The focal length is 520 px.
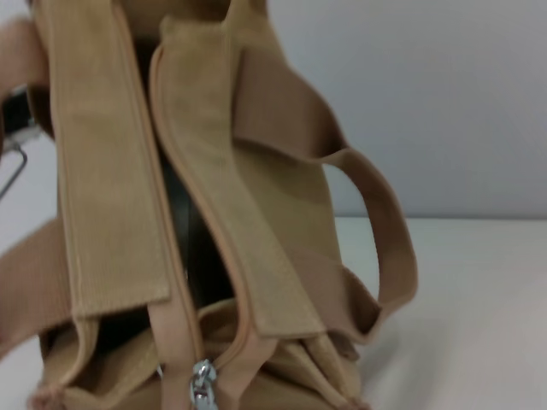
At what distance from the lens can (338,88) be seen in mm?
631

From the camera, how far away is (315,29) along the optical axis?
0.62 meters

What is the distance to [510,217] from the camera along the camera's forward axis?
24.35 inches

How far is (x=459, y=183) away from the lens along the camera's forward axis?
2.023 ft

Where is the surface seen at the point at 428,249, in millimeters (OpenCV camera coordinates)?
(174, 51, 604)

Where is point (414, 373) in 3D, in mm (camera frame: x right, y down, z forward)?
(110, 135, 421)

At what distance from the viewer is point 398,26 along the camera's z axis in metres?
0.56

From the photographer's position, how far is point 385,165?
0.65 meters

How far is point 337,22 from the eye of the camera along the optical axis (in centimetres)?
59.9

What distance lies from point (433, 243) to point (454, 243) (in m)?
0.02

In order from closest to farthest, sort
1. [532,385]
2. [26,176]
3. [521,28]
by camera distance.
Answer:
1. [532,385]
2. [521,28]
3. [26,176]

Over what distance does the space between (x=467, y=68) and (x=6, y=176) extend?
0.67 metres

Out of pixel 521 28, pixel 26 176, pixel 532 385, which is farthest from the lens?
pixel 26 176

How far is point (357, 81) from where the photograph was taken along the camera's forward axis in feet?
2.02

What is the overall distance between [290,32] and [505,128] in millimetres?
273

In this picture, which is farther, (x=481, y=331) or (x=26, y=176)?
(x=26, y=176)

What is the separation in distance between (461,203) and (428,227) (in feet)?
0.17

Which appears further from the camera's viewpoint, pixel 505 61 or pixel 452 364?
pixel 505 61

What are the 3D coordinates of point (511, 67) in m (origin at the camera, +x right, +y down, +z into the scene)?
(0.237, -0.141, 0.533)

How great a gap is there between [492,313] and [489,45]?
0.880 feet

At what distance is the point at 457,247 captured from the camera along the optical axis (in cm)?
59.1

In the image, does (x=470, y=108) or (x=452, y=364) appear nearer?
(x=452, y=364)

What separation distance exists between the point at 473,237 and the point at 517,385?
9.52 inches
